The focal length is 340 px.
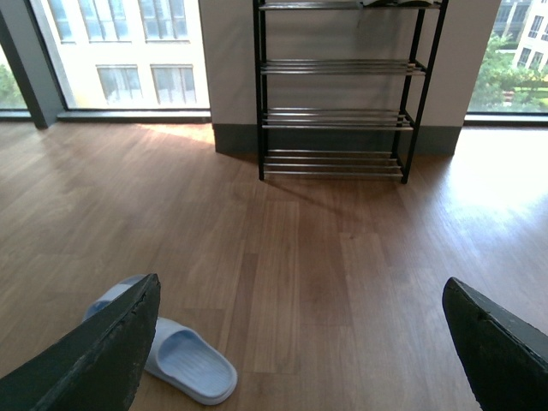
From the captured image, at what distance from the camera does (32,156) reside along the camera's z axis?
4.605ft

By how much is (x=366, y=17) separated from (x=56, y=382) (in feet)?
4.284

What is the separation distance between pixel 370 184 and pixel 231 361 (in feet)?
2.576

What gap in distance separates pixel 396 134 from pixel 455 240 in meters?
0.599

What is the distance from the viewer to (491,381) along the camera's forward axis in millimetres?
79

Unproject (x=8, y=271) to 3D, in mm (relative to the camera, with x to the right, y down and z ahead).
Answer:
(-656, 152, 833)

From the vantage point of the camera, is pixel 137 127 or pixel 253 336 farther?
pixel 137 127

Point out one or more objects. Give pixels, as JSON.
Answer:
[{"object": "rack", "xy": [335, 112]}]

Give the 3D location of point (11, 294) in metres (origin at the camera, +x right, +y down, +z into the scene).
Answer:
(-0.598, 0.193, 0.769)

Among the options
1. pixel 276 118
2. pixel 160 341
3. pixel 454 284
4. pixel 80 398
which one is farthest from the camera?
pixel 276 118

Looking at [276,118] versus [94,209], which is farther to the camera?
[276,118]

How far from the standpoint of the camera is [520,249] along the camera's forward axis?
2.888ft

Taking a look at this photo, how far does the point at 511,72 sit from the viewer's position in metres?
1.573

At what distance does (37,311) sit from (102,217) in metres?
0.358

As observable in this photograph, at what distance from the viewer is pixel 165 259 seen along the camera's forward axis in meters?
0.862

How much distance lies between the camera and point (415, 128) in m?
1.170

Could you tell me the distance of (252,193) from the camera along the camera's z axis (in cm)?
113.3

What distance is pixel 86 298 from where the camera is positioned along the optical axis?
75.5 centimetres
